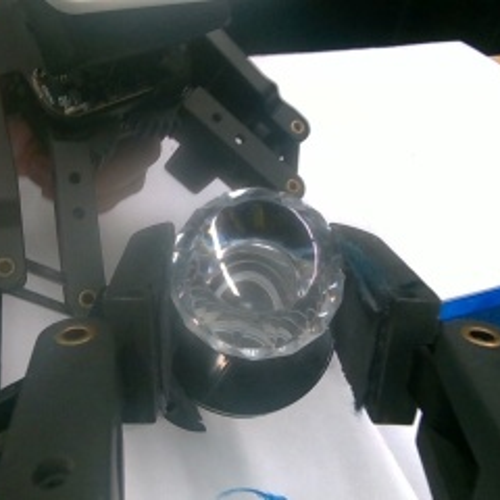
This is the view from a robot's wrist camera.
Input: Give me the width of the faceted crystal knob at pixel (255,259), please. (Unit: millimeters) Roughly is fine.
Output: 34 mm.
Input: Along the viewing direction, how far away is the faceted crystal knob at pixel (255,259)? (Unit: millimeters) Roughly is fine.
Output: 92 mm.
